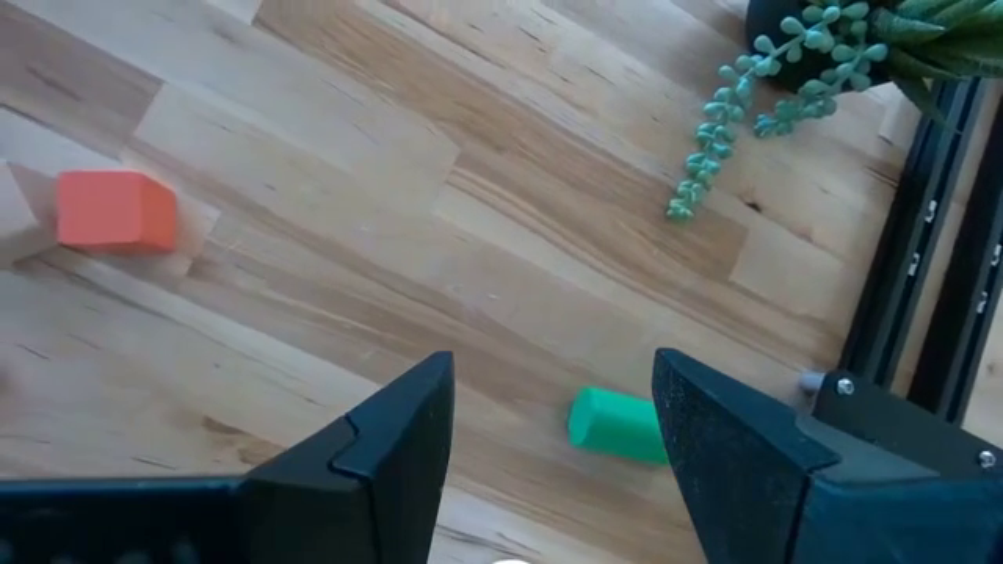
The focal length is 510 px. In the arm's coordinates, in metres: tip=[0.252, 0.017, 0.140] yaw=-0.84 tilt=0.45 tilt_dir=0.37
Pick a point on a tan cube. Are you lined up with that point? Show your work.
Tan cube: pixel (25, 185)
Going straight down, the gripper lands at: (481, 335)
Error right in the picture ≈ -0.189 m
Error up in the picture ≈ 0.060 m
Picture right, in the arm's axes = (cos(yaw), sin(yaw)) = (cos(-0.84), sin(-0.84)) = (0.667, -0.745)
Picture up, in the arm's axes = (-sin(yaw), cos(yaw)) = (0.745, 0.667)
Move = error right · picture right + error up · picture up = -0.189 · (0.667, -0.745) + 0.060 · (0.745, 0.667) = (-0.081, 0.181) m
Target = tip + move = (0.252, 0.017) + (-0.081, 0.181) = (0.171, 0.198) m
Distance to move = √((-0.081)² + 0.181²) = 0.198 m
Lined up (within 0.02 m)? 0.198 ≥ 0.02, so no
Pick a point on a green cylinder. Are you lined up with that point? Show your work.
Green cylinder: pixel (615, 430)
Going straight down, the gripper lands at: (481, 335)
Error right in the picture ≈ 0.063 m
Error up in the picture ≈ -0.046 m
Picture right, in the arm's axes = (cos(yaw), sin(yaw)) = (cos(-0.84), sin(-0.84)) = (0.667, -0.745)
Picture up, in the arm's axes = (-sin(yaw), cos(yaw)) = (0.745, 0.667)
Move = error right · picture right + error up · picture up = 0.063 · (0.667, -0.745) + (-0.046) · (0.745, 0.667) = (0.008, -0.078) m
Target = tip + move = (0.252, 0.017) + (0.008, -0.078) = (0.260, -0.061) m
Distance to move = √(0.008² + (-0.078)²) = 0.078 m
Lined up (within 0.02 m)? 0.078 ≥ 0.02, so no
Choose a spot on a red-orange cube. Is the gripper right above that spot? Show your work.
Red-orange cube: pixel (116, 206)
Going straight down, the gripper lands at: (481, 335)
Error right in the picture ≈ -0.154 m
Error up in the picture ≈ 0.053 m
Picture right, in the arm's axes = (cos(yaw), sin(yaw)) = (cos(-0.84), sin(-0.84)) = (0.667, -0.745)
Picture up, in the arm's axes = (-sin(yaw), cos(yaw)) = (0.745, 0.667)
Move = error right · picture right + error up · picture up = -0.154 · (0.667, -0.745) + 0.053 · (0.745, 0.667) = (-0.063, 0.150) m
Target = tip + move = (0.252, 0.017) + (-0.063, 0.150) = (0.189, 0.167) m
Distance to move = √((-0.063)² + 0.150²) = 0.163 m
Lined up (within 0.02 m)? 0.163 ≥ 0.02, so no
